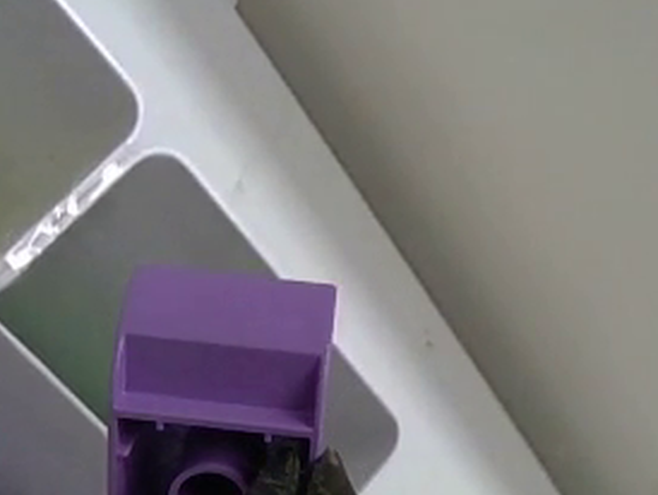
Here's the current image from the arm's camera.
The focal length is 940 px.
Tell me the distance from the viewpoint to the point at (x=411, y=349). 465 mm
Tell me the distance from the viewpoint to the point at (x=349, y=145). 472 mm
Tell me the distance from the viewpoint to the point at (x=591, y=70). 396 mm
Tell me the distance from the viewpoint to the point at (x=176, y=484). 142 mm
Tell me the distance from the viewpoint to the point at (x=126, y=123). 201 mm
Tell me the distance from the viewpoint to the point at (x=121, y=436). 142 mm
